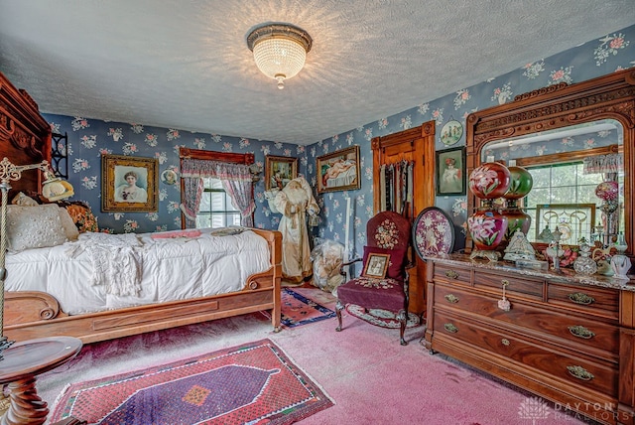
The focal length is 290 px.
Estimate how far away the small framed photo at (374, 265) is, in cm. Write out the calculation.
Edges: (364, 266), (388, 265)
Real size ≈ 26.8 cm
Size in the image = sqrt((388 - 364)^2 + (266 - 265)^2) = 24 px
Distance from the camera = focal length * real size / size in the image = 290 * 26.8 / 24 = 323.8 cm
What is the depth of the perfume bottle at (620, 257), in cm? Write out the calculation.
Edges: (614, 236), (624, 280)
Real size ≈ 26.3 cm
Size in the image = sqrt((624 - 614)^2 + (280 - 236)^2) = 45 px
Distance from the camera = focal length * real size / size in the image = 290 * 26.3 / 45 = 169.5 cm
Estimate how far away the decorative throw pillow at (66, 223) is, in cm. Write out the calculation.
Edges: (62, 207), (74, 240)
Real size ≈ 33.0 cm
Size in the image = sqrt((74 - 62)^2 + (240 - 207)^2) = 35 px
Distance from the camera = focal length * real size / size in the image = 290 * 33.0 / 35 = 273.4 cm
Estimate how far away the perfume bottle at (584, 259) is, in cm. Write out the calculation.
Edges: (581, 239), (594, 274)
Real size ≈ 23.6 cm
Size in the image = sqrt((594 - 581)^2 + (274 - 239)^2) = 37 px
Distance from the camera = focal length * real size / size in the image = 290 * 23.6 / 37 = 185.0 cm
